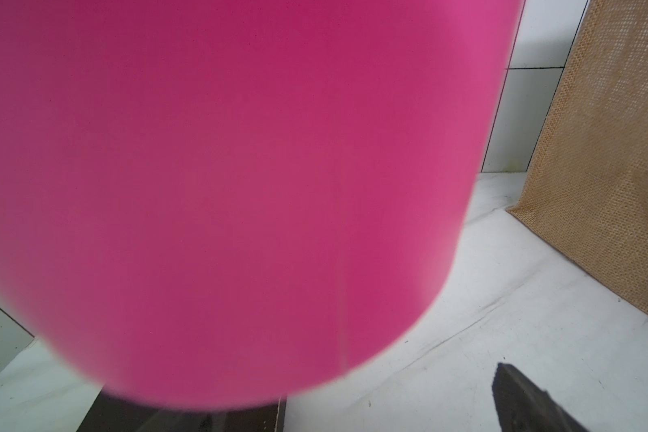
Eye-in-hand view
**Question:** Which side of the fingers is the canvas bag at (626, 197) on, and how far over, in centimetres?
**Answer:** 22.4 cm to the right, approximately.

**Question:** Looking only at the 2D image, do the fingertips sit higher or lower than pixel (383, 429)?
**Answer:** The fingertips are higher in the 2D image.

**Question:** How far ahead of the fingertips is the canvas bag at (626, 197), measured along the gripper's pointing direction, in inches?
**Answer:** That'd be 5.8 in.

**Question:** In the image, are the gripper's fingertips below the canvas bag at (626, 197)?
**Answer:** Yes.

